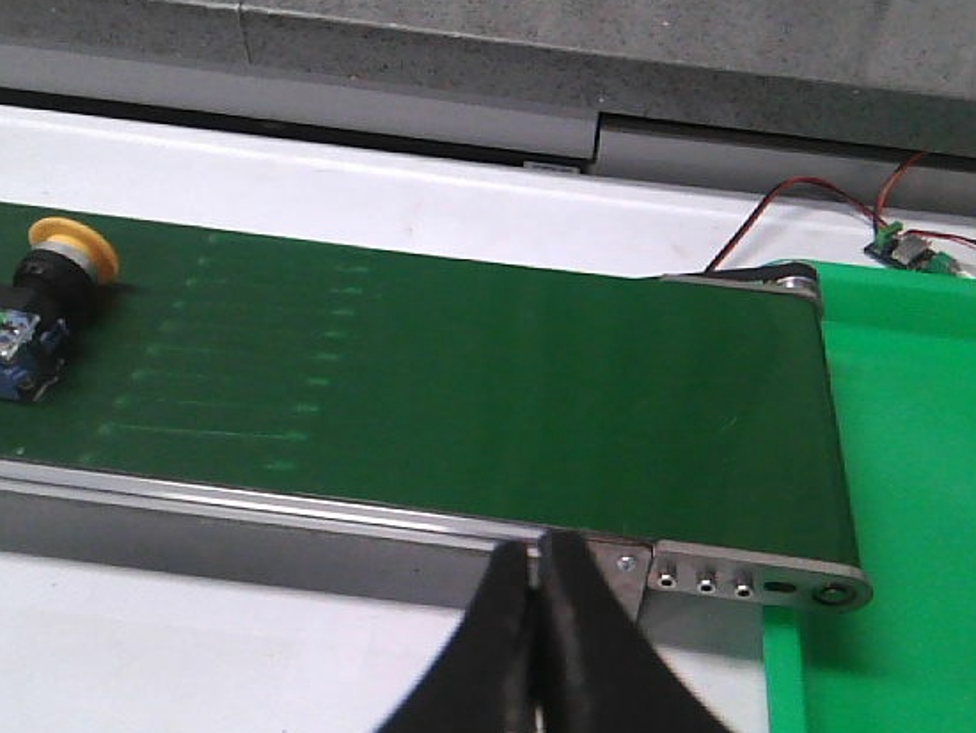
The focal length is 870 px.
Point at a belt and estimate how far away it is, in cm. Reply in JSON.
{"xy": [503, 387], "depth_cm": 37.2}
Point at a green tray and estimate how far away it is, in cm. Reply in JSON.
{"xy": [964, 529], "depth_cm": 41.5}
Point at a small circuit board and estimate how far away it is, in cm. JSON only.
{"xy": [902, 245], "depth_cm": 55.0}
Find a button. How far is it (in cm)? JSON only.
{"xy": [29, 311], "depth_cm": 35.0}
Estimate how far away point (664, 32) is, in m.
0.549
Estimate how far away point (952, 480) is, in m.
0.435
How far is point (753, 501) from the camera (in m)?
0.338
